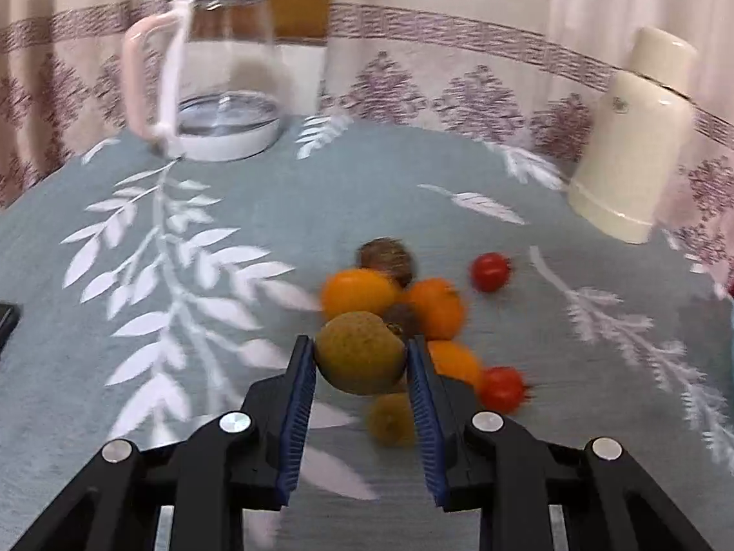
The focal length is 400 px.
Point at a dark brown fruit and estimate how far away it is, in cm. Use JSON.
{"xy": [385, 255], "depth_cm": 26.4}
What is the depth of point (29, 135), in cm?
50.5
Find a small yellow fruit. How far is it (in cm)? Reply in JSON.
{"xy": [360, 357], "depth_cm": 11.2}
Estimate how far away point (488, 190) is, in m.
0.414
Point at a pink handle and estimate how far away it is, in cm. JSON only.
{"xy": [131, 66], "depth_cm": 29.3}
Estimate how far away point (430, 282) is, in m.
0.231
